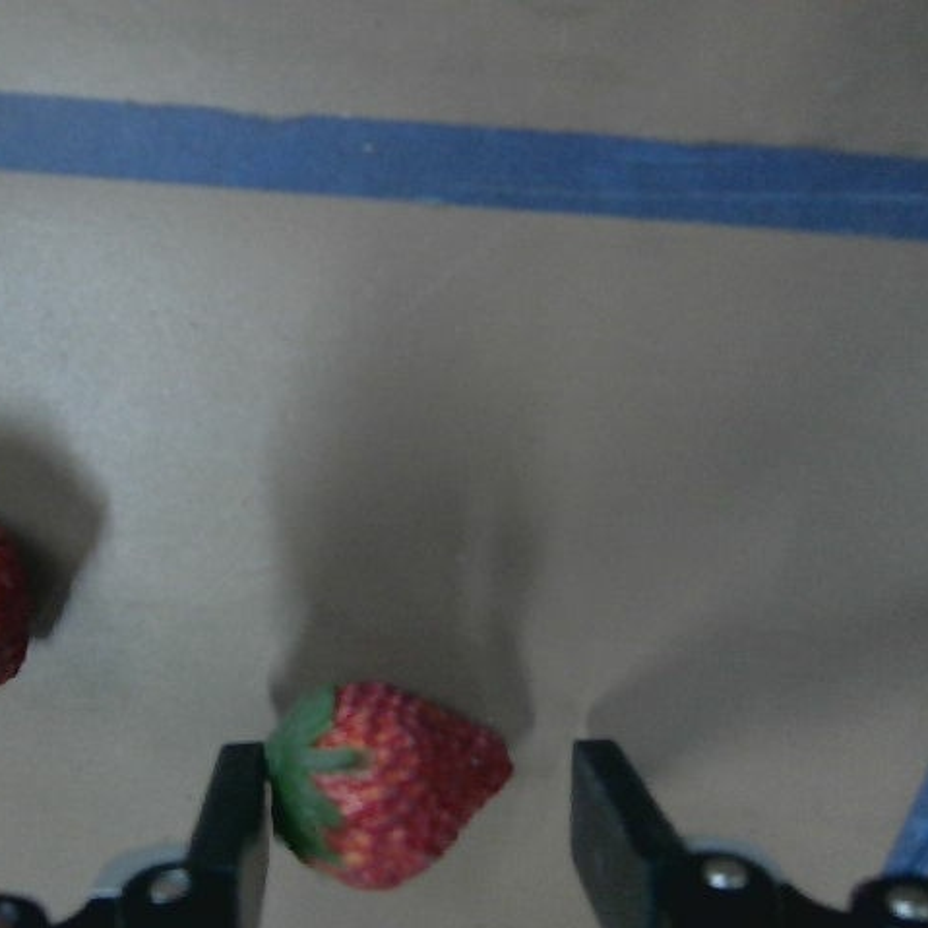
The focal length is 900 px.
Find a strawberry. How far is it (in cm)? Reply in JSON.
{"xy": [378, 773], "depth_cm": 13.1}
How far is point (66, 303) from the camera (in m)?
0.127
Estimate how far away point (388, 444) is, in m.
0.132
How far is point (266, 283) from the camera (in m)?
0.123
